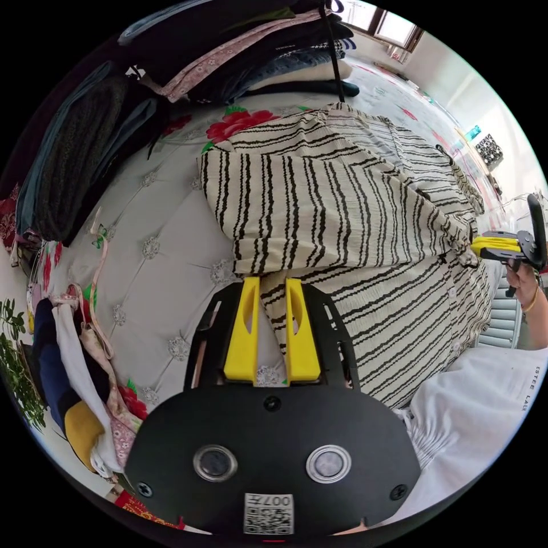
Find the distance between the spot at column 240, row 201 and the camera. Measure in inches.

7.0 inches.

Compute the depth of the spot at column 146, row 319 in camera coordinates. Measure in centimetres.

16.8 centimetres.

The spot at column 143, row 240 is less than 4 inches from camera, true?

No.

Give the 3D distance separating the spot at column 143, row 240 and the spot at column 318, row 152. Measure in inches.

11.1 inches.

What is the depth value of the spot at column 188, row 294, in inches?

6.8 inches.

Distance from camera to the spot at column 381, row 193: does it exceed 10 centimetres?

Yes.

